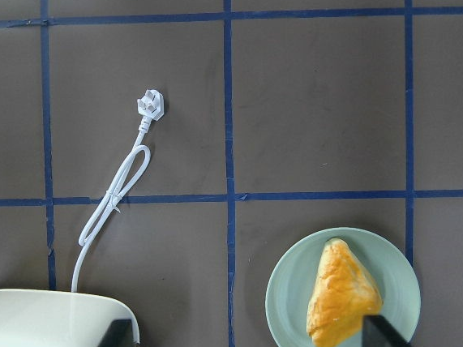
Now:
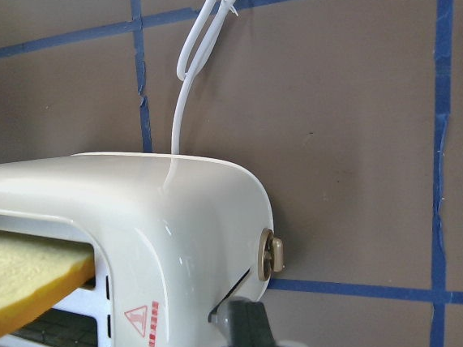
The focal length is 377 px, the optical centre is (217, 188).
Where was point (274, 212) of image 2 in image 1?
[140, 328]
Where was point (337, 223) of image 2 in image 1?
[178, 332]
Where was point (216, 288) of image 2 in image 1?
out of view
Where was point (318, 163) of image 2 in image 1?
[167, 296]
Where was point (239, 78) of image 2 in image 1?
[120, 243]
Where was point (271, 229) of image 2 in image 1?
[138, 341]
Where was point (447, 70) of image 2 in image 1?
[232, 250]
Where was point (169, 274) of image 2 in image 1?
out of view
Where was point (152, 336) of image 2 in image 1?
out of view
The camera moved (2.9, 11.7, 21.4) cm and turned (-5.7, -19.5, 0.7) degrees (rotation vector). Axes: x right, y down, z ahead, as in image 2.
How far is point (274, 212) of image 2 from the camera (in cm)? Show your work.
In image 1: (140, 328)
Lens distortion: small
With the camera's turn undone = (140, 328) rotated by (5.7, 19.5, -0.7) degrees = (272, 285)
Shift in y = 285 - 212 = 73 px
Pixels from centre = 285 - 188 = 97 px
Depth = (focal length * move down - pixels from centre * move ahead) / shift = (377 * 11.7 - 97 * 21.4) / 73 = (4410.9 - 2075.8) / 73 = 2335.1 / 73 = 32.0 cm
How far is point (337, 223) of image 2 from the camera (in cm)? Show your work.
In image 1: (178, 332)
Lens distortion: small
With the camera's turn undone = (178, 332) rotated by (5.7, 19.5, -0.7) degrees = (309, 293)
Shift in y = 293 - 223 = 70 px
Pixels from centre = 293 - 188 = 105 px
Depth = (focal length * move down - pixels from centre * move ahead) / shift = (377 * 11.7 - 105 * 21.4) / 70 = (4410.9 - 2247) / 70 = 2163.9 / 70 = 30.9 cm
